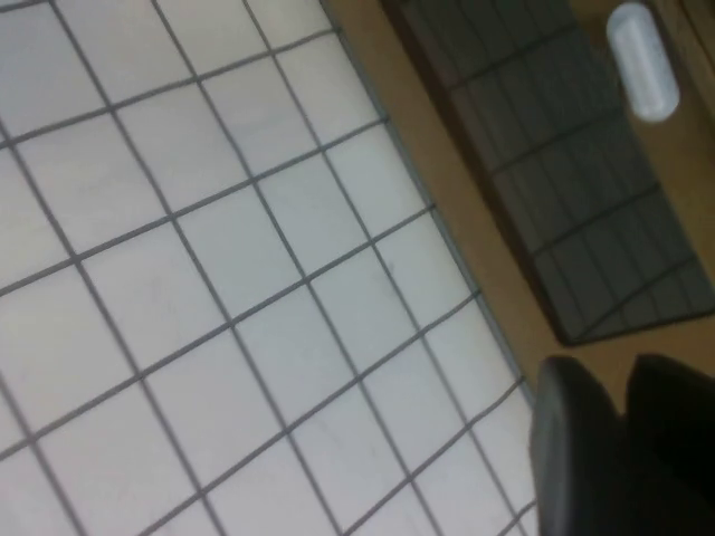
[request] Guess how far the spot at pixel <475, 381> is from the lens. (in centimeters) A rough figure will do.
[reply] 34 centimeters
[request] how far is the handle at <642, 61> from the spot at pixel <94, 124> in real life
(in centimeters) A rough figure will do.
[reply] 21 centimeters
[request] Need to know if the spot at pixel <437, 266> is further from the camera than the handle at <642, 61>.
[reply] Yes
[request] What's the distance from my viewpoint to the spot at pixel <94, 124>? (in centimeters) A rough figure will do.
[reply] 27 centimeters
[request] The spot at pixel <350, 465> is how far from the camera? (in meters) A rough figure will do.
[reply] 0.29 meters
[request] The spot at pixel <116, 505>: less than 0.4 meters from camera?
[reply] Yes
